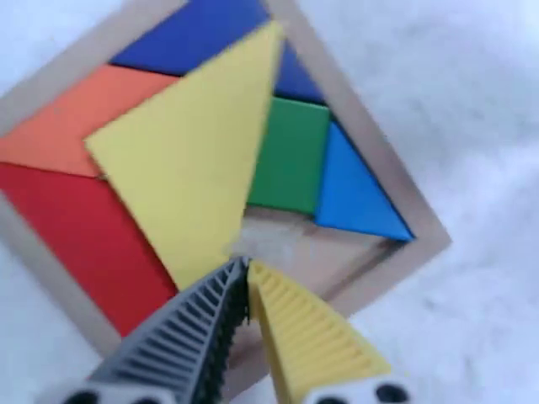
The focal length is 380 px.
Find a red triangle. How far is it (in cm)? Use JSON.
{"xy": [76, 212], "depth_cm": 12.2}
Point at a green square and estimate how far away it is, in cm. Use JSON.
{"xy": [285, 184], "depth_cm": 12.2}
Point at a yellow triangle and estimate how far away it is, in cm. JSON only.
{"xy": [177, 157], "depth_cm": 11.9}
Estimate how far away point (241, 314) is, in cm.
11.9
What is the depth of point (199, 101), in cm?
11.7
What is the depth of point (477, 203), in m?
0.138
